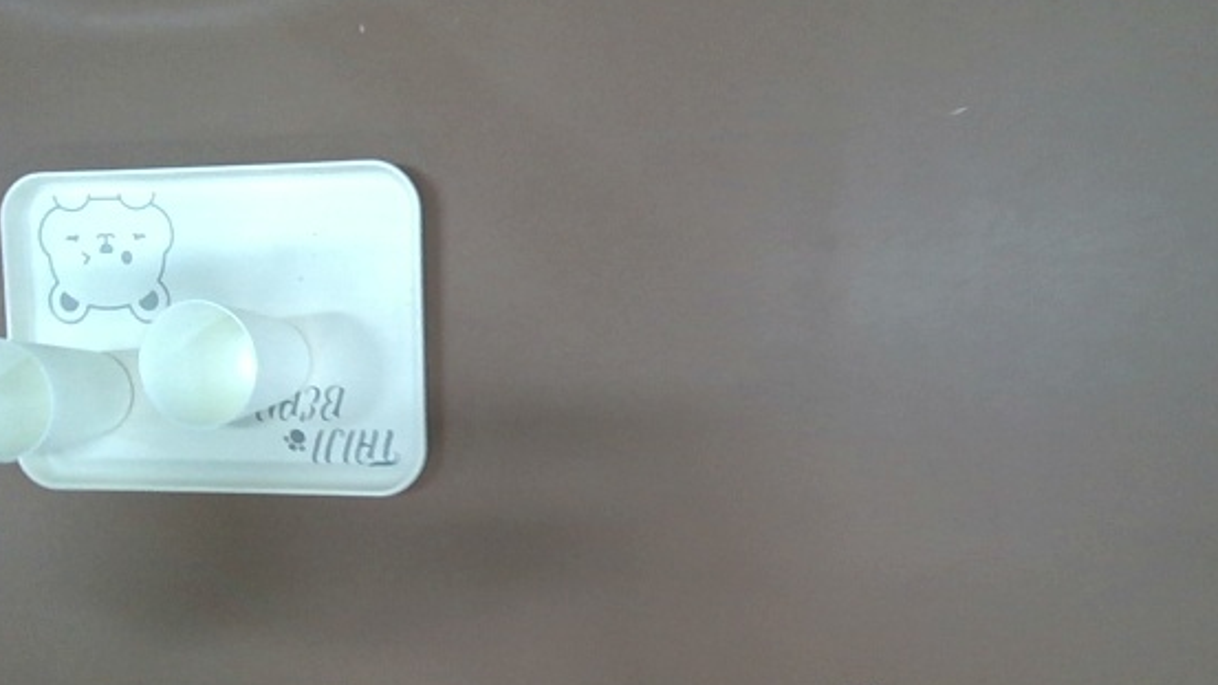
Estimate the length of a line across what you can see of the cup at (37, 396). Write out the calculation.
Physical size ~ 6.5 cm
Edges: (37, 344), (37, 450)
Apparent size = 450 - 344 = 106 px
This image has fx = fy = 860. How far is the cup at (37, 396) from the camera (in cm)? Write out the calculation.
Depth = focal length * physical size / apparent size = 860 * 6.5 / 106 = 52.7 cm
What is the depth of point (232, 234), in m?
0.58
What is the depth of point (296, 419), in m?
0.58
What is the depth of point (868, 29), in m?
0.51
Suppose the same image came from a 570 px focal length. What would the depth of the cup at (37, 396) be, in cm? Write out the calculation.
Depth = focal length * physical size / apparent size = 570 * 6.5 / 106 = 35.0 cm
